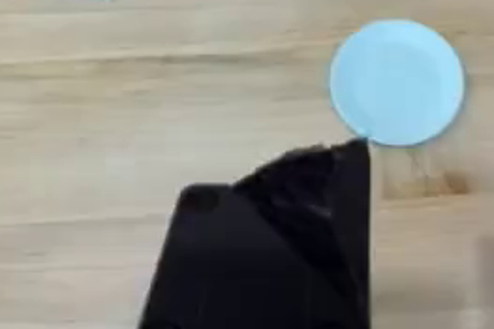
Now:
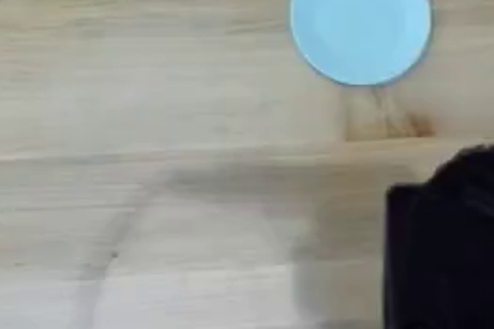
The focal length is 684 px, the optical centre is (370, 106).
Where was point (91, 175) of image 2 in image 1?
[142, 235]
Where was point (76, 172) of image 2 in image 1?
[128, 231]
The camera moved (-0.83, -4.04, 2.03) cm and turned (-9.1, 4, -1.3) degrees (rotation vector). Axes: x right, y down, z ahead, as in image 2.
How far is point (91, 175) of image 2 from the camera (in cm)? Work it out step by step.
Same point in image 1: (142, 235)
Lens distortion: small
With the camera's turn undone = (142, 235) rotated by (9.1, -4, 1.3) degrees = (90, 121)
Shift in y = 121 − 175 = -54 px
Pixels from centre = 121 − 106 = 15 px
Depth = (focal length × move down − pixels from centre × move ahead) ÷ shift = (684 × (-4.04) − 15 × 2.03) ÷ (-54) = (-2763.36 − 30.45) ÷ (-54) = -2793.81 ÷ (-54) = 51.7 cm
